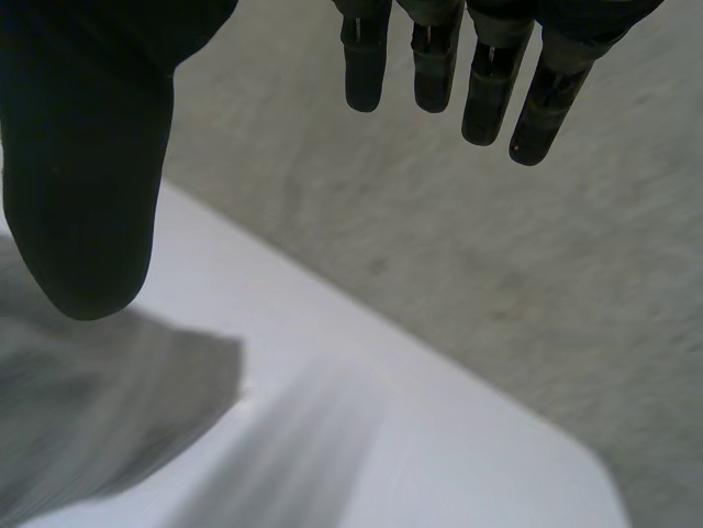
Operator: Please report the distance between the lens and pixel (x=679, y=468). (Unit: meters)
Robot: 0.624m.
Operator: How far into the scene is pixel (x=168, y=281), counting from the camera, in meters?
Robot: 0.519m.
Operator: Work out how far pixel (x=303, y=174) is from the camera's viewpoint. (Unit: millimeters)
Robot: 693mm.
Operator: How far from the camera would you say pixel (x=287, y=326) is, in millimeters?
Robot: 552mm.
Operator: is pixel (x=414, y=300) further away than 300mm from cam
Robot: Yep.
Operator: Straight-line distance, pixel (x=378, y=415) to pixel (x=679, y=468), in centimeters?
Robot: 49.1cm.
